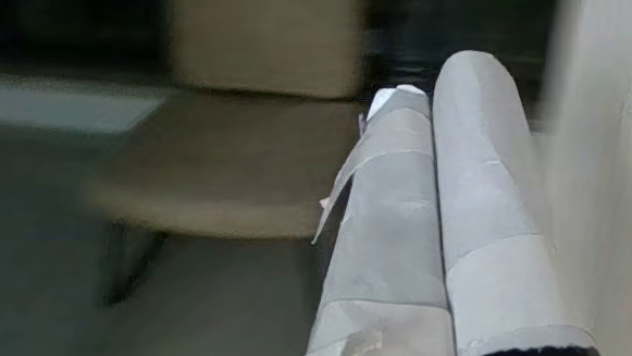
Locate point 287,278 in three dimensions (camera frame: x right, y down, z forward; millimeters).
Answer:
(-76, 272, 1930)

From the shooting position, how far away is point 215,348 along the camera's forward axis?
1.754 metres

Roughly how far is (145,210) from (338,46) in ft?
2.153

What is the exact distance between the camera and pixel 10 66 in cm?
250.7

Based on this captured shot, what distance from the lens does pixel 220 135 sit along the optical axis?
6.123 ft

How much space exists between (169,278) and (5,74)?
1.056 m

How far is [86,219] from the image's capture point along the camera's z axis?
2165mm

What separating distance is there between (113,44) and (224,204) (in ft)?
3.637

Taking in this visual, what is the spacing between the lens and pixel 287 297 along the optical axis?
6.141 ft

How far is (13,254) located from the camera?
6.758 feet

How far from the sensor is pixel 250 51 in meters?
1.926

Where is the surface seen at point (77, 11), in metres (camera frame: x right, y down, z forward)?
(-0.807, -0.565, 2.424)

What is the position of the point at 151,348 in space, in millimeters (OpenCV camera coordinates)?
(-400, 418, 1769)

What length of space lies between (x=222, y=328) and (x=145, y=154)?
480mm

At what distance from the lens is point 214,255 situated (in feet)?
6.623

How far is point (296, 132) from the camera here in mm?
1862
